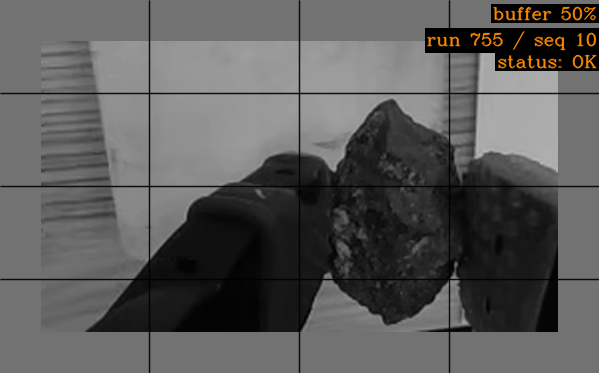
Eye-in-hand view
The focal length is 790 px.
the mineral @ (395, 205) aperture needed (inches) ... 0.9
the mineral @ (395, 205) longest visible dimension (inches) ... 1.5
